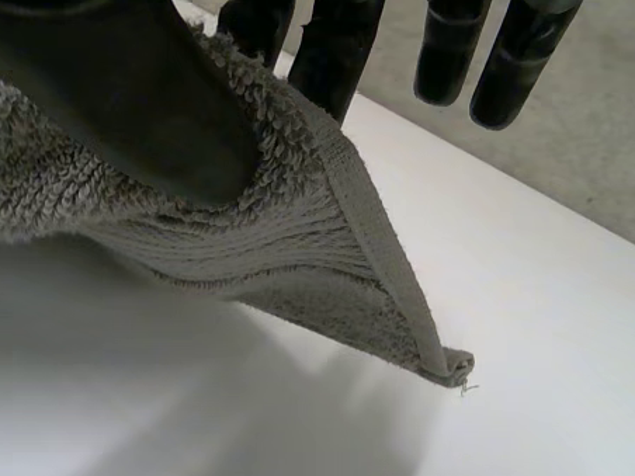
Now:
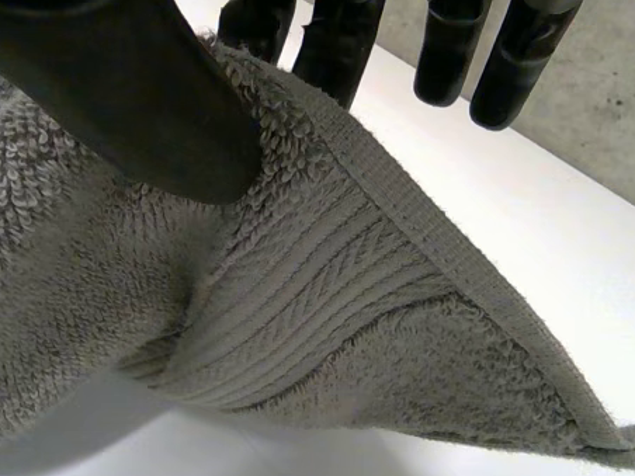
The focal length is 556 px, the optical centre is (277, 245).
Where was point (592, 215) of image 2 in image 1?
[448, 173]
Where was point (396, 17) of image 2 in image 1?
hidden
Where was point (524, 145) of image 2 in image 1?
[385, 115]
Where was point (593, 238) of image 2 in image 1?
[449, 192]
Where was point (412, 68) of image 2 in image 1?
hidden
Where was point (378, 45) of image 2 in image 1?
hidden
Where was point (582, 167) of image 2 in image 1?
[439, 132]
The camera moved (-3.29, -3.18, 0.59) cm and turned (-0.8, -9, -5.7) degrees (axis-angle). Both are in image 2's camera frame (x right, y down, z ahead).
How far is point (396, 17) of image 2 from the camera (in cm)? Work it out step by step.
In image 1: hidden, so can't triangulate
Depth: about 69.3 cm
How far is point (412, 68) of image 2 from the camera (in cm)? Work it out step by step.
In image 1: hidden, so can't triangulate
Depth: about 67.5 cm
